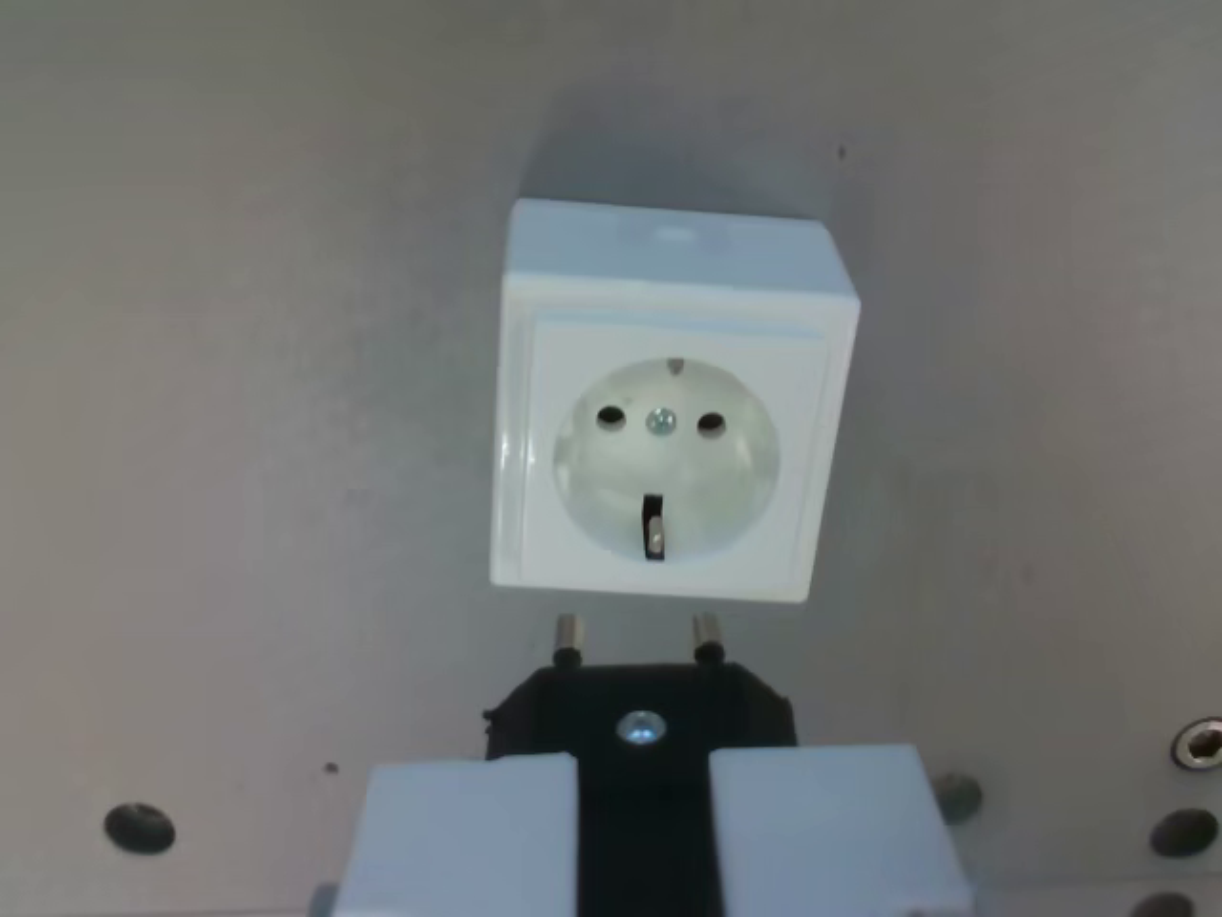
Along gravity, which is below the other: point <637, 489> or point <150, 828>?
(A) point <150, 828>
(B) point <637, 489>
(A)
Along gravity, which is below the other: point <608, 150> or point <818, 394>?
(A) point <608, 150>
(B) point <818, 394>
(A)
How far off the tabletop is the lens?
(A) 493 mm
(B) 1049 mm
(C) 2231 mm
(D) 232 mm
(D)
